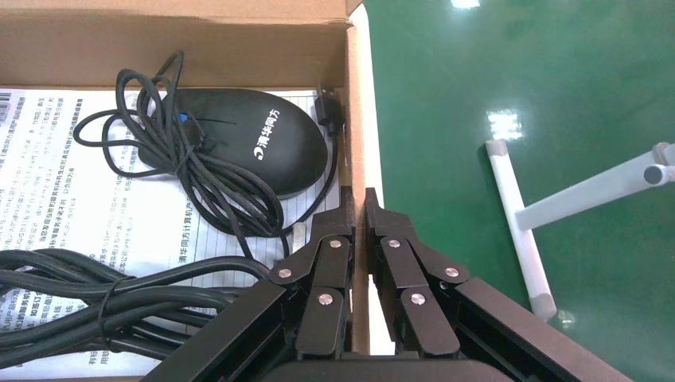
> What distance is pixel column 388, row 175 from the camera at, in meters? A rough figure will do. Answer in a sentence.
By my estimate, pixel column 388, row 175 is 0.49 m from the camera.
